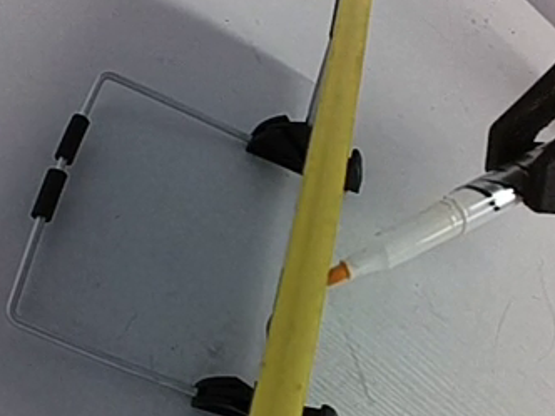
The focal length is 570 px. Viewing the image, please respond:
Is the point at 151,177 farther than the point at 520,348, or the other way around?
the point at 520,348

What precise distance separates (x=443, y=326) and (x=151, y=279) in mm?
188

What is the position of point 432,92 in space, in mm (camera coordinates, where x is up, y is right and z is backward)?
(97, 128, -457)

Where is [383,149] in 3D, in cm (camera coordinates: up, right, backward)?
(4.2, 7.5, -39.9)

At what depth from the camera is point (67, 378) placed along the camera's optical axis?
0.794 feet

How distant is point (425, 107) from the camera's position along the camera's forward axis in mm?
444

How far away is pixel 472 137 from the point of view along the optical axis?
453mm

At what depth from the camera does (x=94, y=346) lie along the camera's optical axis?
0.835ft

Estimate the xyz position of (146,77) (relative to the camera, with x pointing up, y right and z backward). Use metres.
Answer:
(0.082, -0.080, -0.341)

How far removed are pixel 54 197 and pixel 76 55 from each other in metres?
0.103

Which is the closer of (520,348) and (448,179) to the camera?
(520,348)

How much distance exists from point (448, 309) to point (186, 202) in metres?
0.182

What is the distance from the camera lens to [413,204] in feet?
1.268

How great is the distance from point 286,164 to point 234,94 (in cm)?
5.9

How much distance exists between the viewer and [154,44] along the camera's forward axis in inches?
14.05

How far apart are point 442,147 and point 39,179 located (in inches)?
11.56

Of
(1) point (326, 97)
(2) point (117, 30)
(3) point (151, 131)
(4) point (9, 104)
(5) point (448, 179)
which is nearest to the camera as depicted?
(1) point (326, 97)

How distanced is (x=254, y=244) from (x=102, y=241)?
0.085 meters

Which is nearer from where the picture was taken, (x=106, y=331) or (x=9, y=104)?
(x=106, y=331)

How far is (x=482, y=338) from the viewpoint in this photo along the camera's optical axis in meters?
0.360

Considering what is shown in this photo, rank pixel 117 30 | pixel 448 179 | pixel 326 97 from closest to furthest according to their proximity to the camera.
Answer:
pixel 326 97 < pixel 117 30 < pixel 448 179

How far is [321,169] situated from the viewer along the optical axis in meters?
0.084

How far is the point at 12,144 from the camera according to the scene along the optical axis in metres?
0.284
